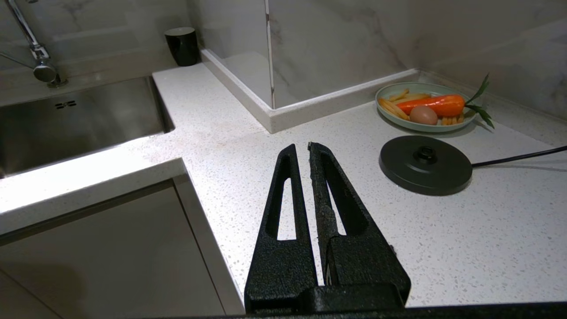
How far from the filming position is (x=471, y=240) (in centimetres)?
35.3

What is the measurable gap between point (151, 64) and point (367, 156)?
29.80 inches

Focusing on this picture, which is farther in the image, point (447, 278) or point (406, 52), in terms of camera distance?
point (406, 52)

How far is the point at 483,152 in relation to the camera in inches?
19.25

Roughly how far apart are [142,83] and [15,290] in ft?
1.92

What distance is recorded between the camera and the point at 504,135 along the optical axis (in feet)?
1.72

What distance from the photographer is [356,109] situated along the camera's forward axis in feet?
2.03

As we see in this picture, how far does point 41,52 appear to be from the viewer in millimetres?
739

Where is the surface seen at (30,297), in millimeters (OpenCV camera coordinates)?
(-482, 258, 543)

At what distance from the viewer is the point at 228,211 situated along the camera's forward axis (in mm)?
410

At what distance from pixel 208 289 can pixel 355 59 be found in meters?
0.70

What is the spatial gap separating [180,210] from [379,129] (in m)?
0.44

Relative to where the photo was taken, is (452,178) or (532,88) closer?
(452,178)

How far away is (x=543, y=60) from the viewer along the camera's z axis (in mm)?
490

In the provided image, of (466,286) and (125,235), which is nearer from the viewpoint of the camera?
(466,286)

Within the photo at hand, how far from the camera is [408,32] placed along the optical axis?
1.988 feet

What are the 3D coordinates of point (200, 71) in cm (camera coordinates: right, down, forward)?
(-24.5, -26.6, 83.5)

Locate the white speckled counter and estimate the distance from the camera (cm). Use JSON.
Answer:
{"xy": [221, 123], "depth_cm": 60.0}
